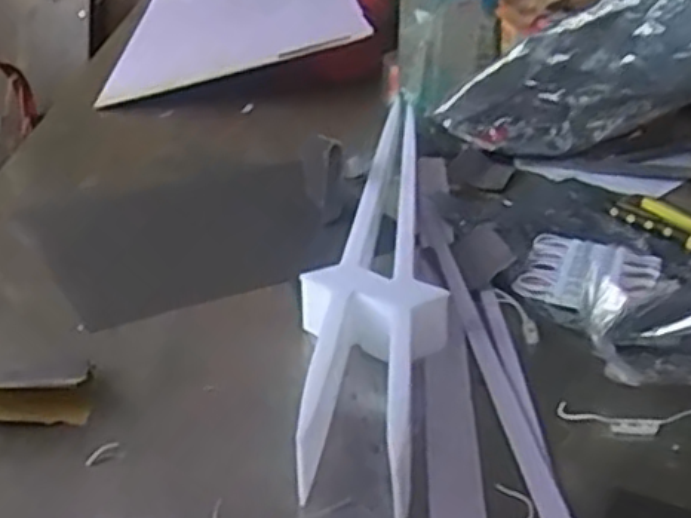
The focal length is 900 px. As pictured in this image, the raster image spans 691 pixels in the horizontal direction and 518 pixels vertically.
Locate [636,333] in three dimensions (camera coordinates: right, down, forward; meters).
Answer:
(0.175, 0.044, 0.528)

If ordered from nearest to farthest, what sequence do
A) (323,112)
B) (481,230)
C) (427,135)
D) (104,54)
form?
(481,230) < (427,135) < (323,112) < (104,54)

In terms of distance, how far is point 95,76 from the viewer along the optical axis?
7.843ft

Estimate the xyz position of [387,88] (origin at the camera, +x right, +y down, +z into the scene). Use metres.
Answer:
(0.052, -0.207, 1.097)

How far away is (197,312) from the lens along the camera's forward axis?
63.7cm

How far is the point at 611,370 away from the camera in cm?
51.3

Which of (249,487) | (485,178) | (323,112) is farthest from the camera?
(323,112)

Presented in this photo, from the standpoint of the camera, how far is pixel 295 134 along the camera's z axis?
1039mm

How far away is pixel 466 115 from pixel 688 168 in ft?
0.725

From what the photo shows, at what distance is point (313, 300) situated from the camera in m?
0.590

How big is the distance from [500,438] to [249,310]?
22.0 centimetres

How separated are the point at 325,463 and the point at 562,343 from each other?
189 mm

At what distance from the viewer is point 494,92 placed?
87.9cm

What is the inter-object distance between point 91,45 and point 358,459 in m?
2.184

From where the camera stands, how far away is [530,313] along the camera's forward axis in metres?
0.616

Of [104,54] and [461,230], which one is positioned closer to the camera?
[461,230]

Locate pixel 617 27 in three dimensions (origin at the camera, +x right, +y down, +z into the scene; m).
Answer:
(0.229, -0.195, 0.744)

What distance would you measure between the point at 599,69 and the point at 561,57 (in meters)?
0.038

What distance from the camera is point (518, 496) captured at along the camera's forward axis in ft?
1.489

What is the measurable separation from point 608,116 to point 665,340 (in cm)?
36.2

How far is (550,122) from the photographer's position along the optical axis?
871 millimetres

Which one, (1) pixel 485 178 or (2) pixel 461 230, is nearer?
(2) pixel 461 230

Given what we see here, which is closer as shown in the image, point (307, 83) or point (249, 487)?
point (249, 487)
